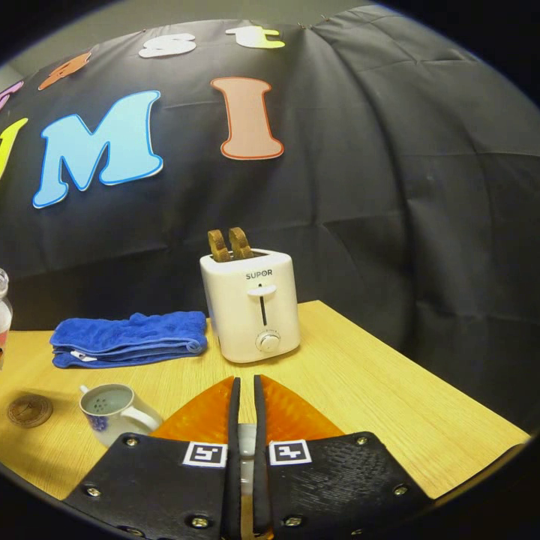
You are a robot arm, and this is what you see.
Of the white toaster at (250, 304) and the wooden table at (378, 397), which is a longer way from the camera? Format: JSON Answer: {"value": "white toaster"}
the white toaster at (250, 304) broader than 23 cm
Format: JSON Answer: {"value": false}
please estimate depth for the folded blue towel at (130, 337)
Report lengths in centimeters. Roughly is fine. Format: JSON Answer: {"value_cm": 38}
